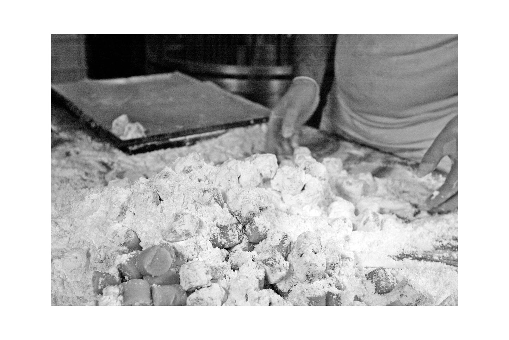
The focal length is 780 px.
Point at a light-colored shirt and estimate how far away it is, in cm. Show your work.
Position in the image: (393, 90)
Edges: (322, 114), (457, 68)
Span in pixels = √((457 - 322)² + (114 - 68)²) = 143 px
Physical span ≈ 38.0 cm
Depth = focal length · physical span / span in pixels = 780 · 38.0 / 143 = 207.3 cm
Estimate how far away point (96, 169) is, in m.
1.99
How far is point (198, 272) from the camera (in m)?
1.56
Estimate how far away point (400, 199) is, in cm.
195.0
